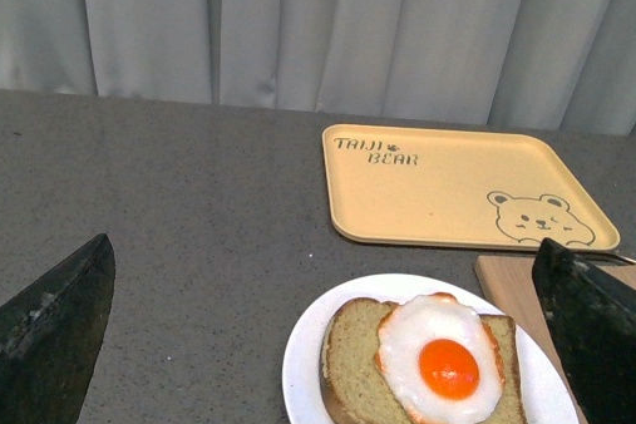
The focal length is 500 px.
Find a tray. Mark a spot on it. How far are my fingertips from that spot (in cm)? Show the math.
Where the fingertips would meet: at (325, 252), depth ≈ 10.2 cm
Tray: at (404, 186), depth ≈ 60.3 cm
Forward = object depth - fingertip depth = 60.3 - 10.2 = 50.1 cm
Right of the fingertips ≈ 14.7 cm
Down from the fingertips ≈ 1.1 cm
Distance = √(forward² + right² + down²) = √(50.1² + 14.7² + 1.1²) = 52.2 cm
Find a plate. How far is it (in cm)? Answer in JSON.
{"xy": [309, 336], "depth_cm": 38.1}
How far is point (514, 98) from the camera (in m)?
0.735
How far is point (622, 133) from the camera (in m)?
0.748
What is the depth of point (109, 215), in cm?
52.9
